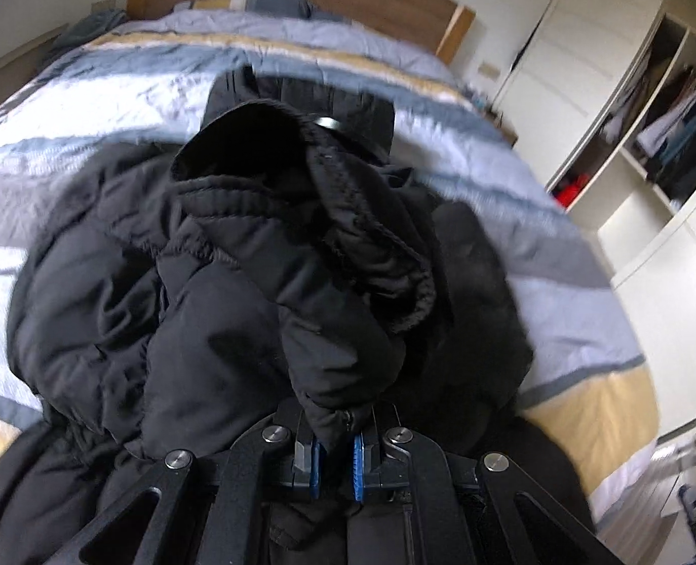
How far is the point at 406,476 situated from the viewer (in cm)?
6.6

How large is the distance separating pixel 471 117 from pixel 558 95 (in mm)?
930

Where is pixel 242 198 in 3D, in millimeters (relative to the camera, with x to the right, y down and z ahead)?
(-25, -20, 70)

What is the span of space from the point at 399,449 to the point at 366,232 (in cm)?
5.8

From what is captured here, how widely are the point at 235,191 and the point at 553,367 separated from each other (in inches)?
18.30

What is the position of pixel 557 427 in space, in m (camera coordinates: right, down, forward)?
(0.279, 0.187, 0.310)

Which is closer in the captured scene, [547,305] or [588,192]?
[547,305]

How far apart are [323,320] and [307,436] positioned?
0.106ft

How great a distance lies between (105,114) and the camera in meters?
0.39

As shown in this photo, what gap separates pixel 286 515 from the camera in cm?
14.1

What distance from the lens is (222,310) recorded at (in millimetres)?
118

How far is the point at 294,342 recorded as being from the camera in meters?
0.08

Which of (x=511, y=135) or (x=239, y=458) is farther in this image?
(x=511, y=135)

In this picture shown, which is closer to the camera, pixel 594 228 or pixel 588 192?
pixel 588 192

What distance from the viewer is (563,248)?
587 millimetres

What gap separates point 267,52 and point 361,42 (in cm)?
51.6

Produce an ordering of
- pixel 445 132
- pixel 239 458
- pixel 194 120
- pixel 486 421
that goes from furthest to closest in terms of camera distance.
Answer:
pixel 445 132 → pixel 194 120 → pixel 486 421 → pixel 239 458

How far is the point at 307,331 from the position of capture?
0.08 m

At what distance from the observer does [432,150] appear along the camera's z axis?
0.63 m

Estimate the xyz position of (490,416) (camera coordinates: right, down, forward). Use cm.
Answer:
(11.3, 10.4, 21.0)

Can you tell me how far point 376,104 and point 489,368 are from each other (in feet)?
1.36

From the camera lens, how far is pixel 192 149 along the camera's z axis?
0.260ft

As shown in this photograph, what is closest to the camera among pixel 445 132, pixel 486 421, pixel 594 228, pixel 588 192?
pixel 486 421
